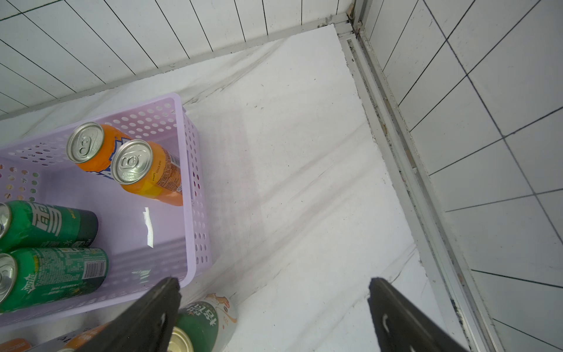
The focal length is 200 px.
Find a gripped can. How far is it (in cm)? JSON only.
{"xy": [44, 275], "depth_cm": 23.5}
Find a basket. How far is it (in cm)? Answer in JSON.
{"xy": [153, 236], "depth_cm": 32.4}
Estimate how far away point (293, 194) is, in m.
0.32
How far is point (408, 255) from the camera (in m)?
0.27
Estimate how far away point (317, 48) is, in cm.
39.2
